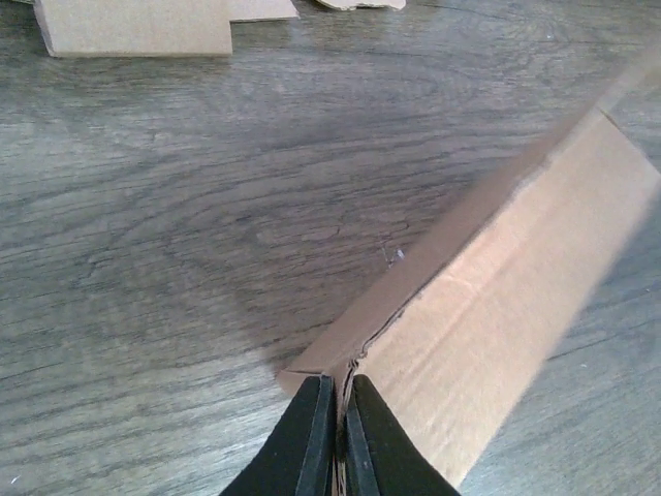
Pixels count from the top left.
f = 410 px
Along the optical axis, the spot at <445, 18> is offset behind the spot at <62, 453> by 13.6 centimeters.
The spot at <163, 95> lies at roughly 21.9 centimeters from the camera.
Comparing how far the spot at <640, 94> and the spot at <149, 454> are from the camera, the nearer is the spot at <149, 454>.
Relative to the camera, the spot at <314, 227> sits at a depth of 22.8 centimeters.
